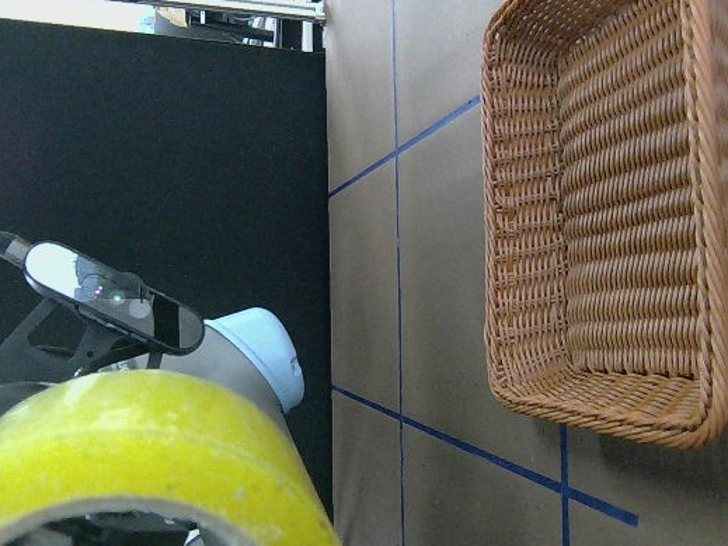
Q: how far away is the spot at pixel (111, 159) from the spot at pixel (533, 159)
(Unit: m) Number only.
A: 0.93
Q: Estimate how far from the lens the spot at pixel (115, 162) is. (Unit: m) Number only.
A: 1.25
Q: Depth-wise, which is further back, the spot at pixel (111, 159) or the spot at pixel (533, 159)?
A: spot at pixel (111, 159)
